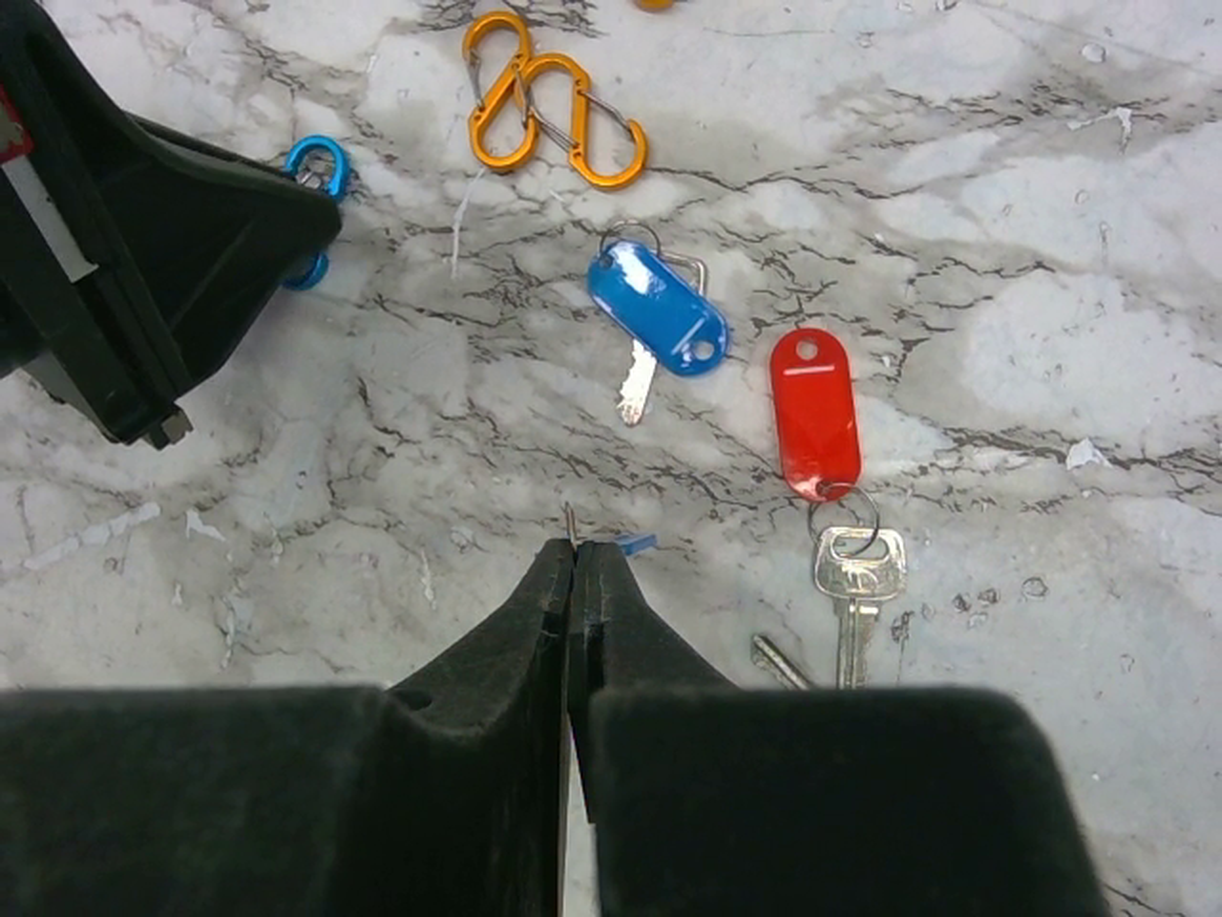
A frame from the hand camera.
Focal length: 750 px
Operator: Give the position of the orange clip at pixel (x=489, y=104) in the camera frame (x right, y up, z backward), in inches.
Robot: (-1.5, 4.4, -9.2)
